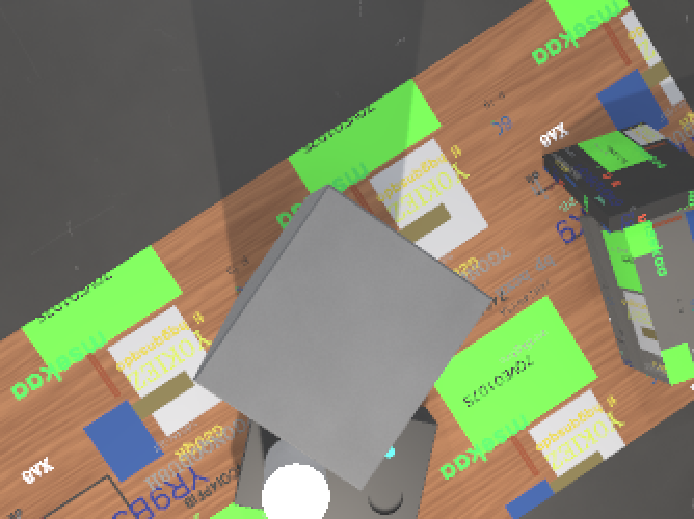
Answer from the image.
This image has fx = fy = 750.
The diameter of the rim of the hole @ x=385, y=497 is 20mm.
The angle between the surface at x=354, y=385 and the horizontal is 0 deg.
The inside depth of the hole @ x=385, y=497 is 3mm.
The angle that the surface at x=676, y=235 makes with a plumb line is 90 deg.
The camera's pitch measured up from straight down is 6 deg.
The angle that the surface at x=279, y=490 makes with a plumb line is 89 deg.
